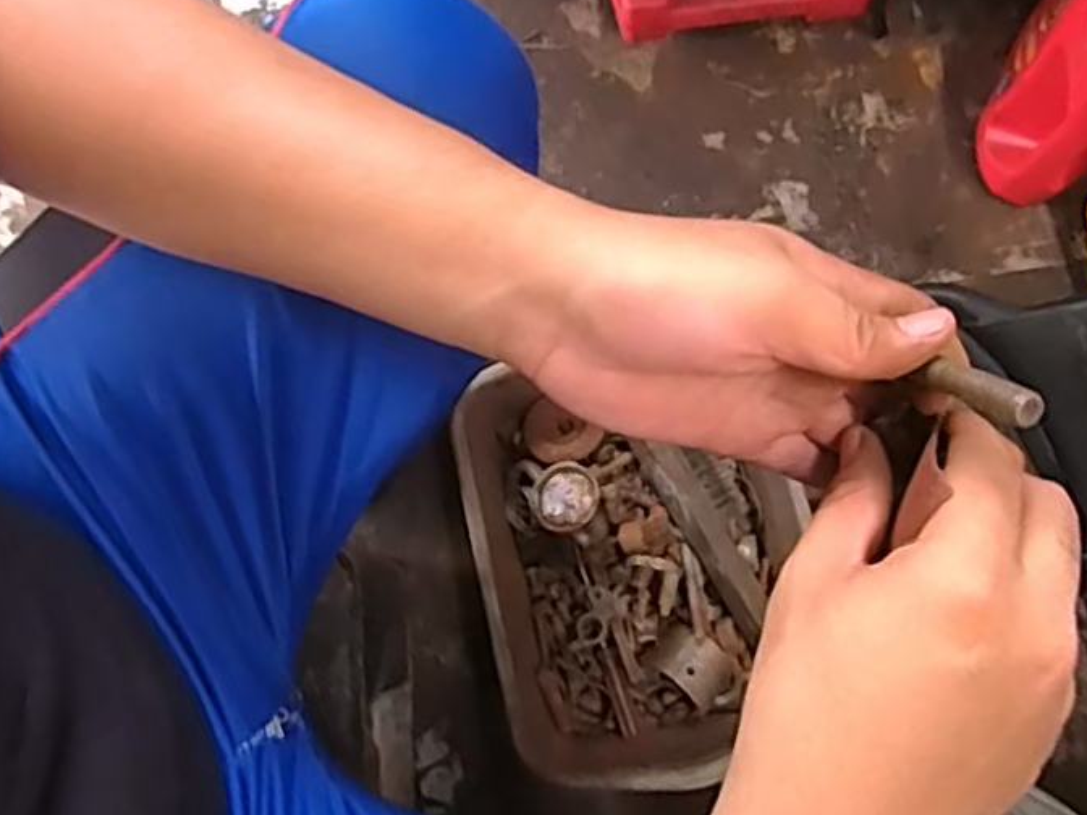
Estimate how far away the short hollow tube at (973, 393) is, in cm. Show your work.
Edge pixels: (925, 365), (1040, 422)
True size ≈ 3.8 cm
Apparent size = √((1040 − 925)² + (422 − 365)²) = 128 px
Focal length ≈ 950 px
Depth = focal length × true size ÷ apparent size = 950 × 3.8 ÷ 128 = 28.2 cm
